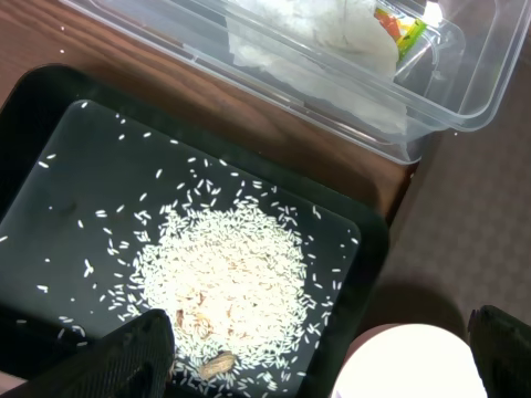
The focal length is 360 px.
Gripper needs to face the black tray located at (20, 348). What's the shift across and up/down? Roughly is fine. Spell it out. Twenty centimetres left, then thirteen centimetres down
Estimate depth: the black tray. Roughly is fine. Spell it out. Twenty-four centimetres
